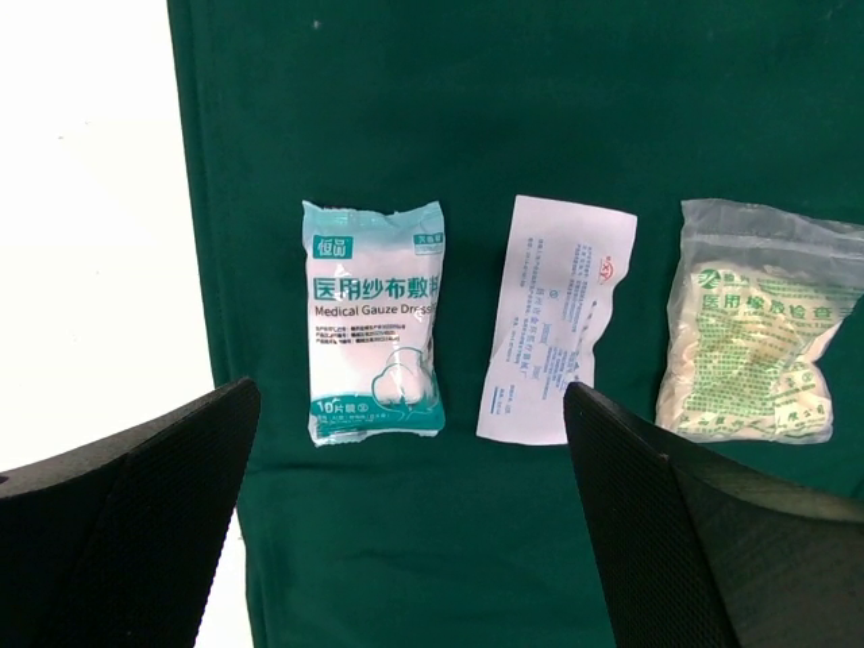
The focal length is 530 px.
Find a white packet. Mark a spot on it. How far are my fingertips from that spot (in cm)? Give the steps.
Where the fingertips would meet: pixel (408, 390), depth ≈ 14.9 cm
White packet: pixel (569, 249), depth ≈ 22.5 cm
Ahead = object depth - fingertip depth = 22.5 - 14.9 = 7.6 cm
Right of the fingertips ≈ 6.5 cm
Down from the fingertips ≈ -5.1 cm
Straight-line distance = √(ahead² + right² + down²) = √(7.6² + 6.5² + (-5.1)²) = 11.2 cm
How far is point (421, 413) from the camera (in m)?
0.230
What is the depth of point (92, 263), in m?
0.223
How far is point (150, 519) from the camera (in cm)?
9.3
